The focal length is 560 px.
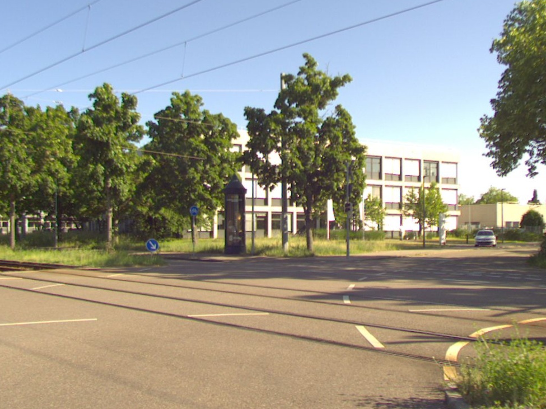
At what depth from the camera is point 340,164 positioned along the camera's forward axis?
33.6 meters

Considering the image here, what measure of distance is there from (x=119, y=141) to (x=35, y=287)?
1120 centimetres

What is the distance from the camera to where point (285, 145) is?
107 feet

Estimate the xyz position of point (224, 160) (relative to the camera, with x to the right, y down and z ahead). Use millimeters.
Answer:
(-3645, -3261, 43068)

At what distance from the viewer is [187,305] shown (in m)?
11.1

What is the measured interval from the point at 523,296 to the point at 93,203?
44216 mm

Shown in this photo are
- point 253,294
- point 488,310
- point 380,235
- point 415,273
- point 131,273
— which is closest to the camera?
point 488,310

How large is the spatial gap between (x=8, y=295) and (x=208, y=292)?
463cm

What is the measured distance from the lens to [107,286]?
49.9 feet

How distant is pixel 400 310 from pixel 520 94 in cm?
1629

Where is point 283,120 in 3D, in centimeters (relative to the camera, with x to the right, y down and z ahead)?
(62, -493, 3361)

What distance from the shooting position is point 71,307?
10884 mm

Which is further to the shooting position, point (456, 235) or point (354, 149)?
point (456, 235)

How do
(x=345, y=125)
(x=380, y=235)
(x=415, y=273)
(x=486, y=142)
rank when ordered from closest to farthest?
(x=415, y=273) < (x=486, y=142) < (x=345, y=125) < (x=380, y=235)

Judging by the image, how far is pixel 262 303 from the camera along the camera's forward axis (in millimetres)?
11457

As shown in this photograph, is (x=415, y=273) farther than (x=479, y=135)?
No

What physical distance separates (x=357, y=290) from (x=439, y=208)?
58.1m

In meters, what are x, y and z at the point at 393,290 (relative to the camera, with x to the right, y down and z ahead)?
(3.14, 2.17, 14.40)

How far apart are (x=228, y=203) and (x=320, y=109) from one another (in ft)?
28.8

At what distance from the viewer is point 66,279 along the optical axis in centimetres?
1816

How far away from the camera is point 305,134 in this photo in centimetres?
3315

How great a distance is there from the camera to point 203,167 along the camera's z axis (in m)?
48.2

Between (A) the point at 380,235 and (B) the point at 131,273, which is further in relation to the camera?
(A) the point at 380,235
